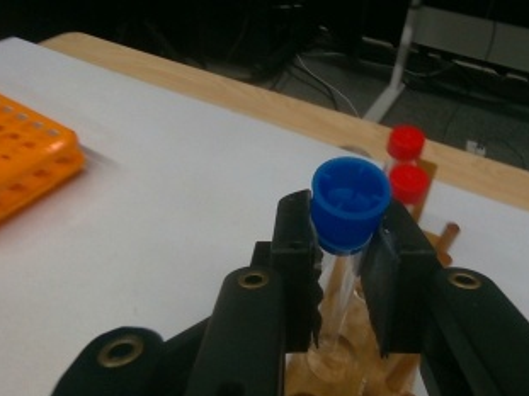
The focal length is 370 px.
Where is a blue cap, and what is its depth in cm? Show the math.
Pixel: (349, 182)
Endpoints: (351, 158), (351, 252)
Apparent span = 252 - 158 = 94 px
Real span: about 2.2 cm
Distance = focal length * real span / apparent span = 370 * 2.2 / 94 = 8.7 cm
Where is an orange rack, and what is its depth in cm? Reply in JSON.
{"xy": [11, 153], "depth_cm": 30.8}
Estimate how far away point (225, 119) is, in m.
0.440
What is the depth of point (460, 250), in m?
0.323
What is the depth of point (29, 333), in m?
0.252
